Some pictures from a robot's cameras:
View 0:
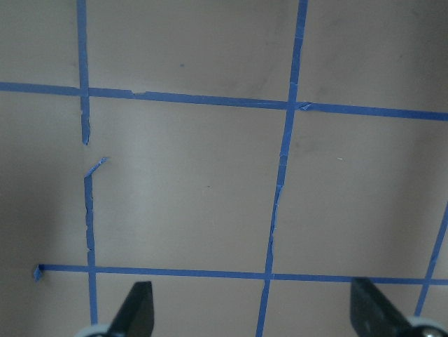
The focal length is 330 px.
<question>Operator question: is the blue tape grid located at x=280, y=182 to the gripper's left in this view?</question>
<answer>No</answer>
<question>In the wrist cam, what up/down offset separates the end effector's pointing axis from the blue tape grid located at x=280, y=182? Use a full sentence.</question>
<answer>To bring the jaws onto the blue tape grid located at x=280, y=182 vertically in the wrist view, the gripper should travel 13 millimeters up.</answer>
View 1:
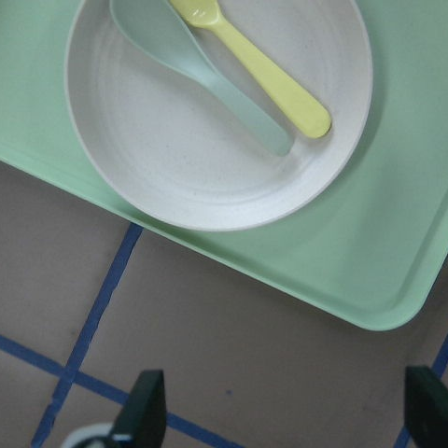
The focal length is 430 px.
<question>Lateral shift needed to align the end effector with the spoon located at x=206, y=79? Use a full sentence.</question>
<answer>I need to move sideways to line up with the spoon located at x=206, y=79, and the move is 44 millimeters to the left.</answer>
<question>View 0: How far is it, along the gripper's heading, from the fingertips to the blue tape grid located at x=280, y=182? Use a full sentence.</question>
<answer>The remaining forward travel before the fingers are even with the blue tape grid located at x=280, y=182 is 264 millimeters.</answer>
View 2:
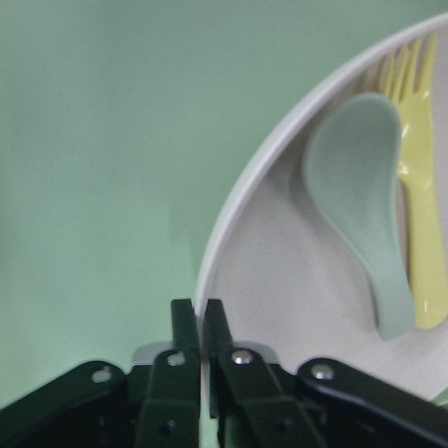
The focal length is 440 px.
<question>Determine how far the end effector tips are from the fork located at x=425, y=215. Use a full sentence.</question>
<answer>The Euclidean distance from the gripper fingertips to the fork located at x=425, y=215 is 107 millimeters.</answer>
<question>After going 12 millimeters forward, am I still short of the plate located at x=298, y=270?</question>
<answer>Yes</answer>
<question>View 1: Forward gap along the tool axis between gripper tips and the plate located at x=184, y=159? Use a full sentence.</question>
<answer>The axial distance from the jaws to the plate located at x=184, y=159 is 155 millimeters.</answer>
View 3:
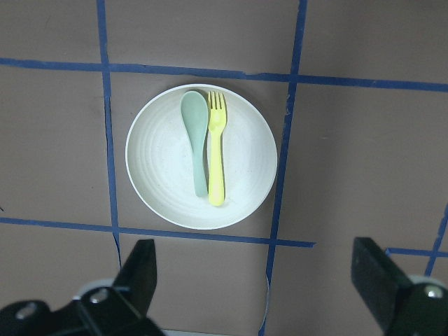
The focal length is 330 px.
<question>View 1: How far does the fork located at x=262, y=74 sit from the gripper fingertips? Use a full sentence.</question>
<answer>The fork located at x=262, y=74 sits 212 millimeters from the gripper's fingertips.</answer>
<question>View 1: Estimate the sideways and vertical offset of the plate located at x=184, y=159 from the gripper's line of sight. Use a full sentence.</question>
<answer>Aligning the claw with the plate located at x=184, y=159 in the end effector's frame takes 60 millimeters to the left and 89 millimeters up.</answer>
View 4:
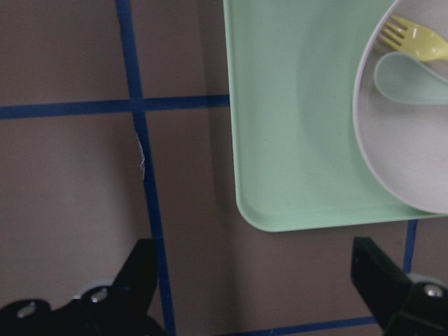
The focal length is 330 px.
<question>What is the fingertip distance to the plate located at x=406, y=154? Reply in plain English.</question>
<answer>Distance from the fingertips to the plate located at x=406, y=154: 197 millimeters.</answer>
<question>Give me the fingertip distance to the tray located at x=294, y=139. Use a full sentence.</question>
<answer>Measured from the fingertips, the tray located at x=294, y=139 is 136 millimeters away.</answer>
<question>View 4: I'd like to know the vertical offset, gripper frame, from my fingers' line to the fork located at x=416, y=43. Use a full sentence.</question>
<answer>The tool-frame vertical offset from the gripper line to the fork located at x=416, y=43 comes out to 113 millimeters up.</answer>
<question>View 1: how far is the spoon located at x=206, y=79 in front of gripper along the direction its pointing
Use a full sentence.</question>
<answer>The forward distance from the fingertips along the approach axis to the spoon located at x=206, y=79 is 160 millimeters.</answer>
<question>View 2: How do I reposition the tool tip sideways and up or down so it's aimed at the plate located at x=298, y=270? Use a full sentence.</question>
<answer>Aiming the tool tip at the plate located at x=298, y=270 without moving forward requires 43 millimeters to the right and 14 millimeters up.</answer>
